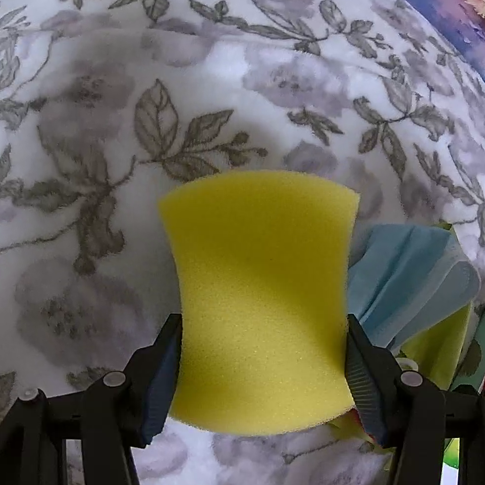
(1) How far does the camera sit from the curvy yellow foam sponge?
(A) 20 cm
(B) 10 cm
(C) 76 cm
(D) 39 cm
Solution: B
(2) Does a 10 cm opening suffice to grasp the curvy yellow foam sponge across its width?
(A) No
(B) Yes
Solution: B
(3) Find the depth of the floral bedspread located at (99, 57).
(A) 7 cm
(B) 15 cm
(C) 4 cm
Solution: B
